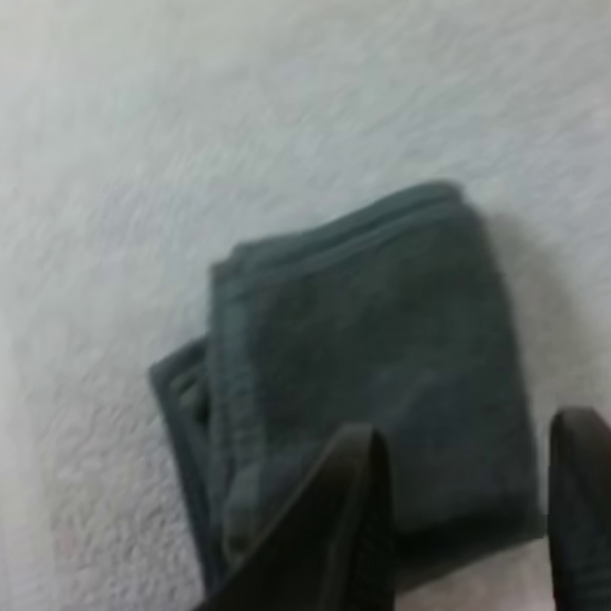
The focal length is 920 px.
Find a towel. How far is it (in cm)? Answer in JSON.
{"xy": [365, 317], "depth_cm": 39.9}
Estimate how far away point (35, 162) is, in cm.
48.4
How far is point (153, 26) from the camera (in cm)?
48.8
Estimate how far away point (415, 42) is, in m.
0.451
